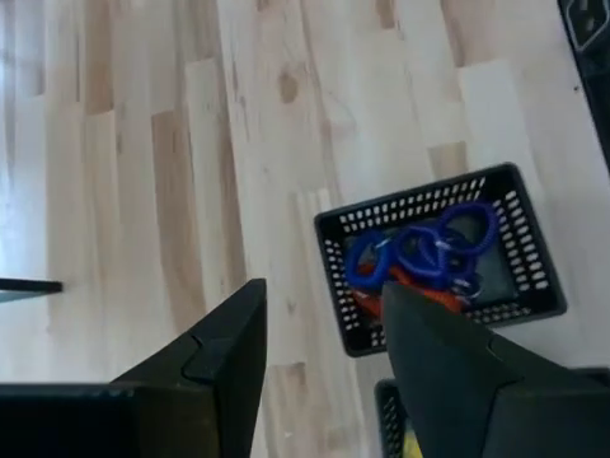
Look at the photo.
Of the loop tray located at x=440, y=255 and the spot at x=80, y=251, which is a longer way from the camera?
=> The spot at x=80, y=251.
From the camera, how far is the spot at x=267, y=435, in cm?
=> 36.0 cm.
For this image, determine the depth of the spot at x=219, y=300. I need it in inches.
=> 15.3 in.
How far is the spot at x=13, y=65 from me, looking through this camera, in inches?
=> 19.2 in.
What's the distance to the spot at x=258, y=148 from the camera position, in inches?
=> 16.1 in.
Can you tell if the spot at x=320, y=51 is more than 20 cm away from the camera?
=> Yes.
